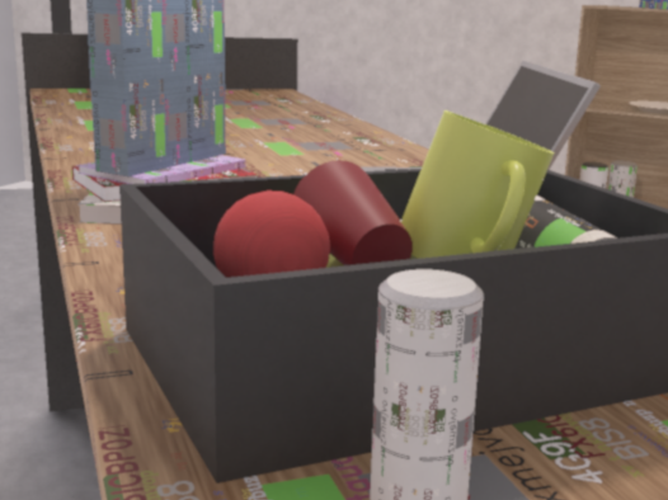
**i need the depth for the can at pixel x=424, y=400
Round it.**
about 46 centimeters

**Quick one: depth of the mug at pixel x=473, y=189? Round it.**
about 64 centimeters

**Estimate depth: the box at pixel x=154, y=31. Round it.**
about 109 centimeters

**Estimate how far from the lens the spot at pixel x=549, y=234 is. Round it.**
about 70 centimeters

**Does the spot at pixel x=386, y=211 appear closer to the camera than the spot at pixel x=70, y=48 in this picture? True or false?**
true

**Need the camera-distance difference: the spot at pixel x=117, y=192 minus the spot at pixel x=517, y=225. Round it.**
about 44 centimeters

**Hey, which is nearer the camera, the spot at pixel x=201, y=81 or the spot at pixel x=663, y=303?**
the spot at pixel x=663, y=303

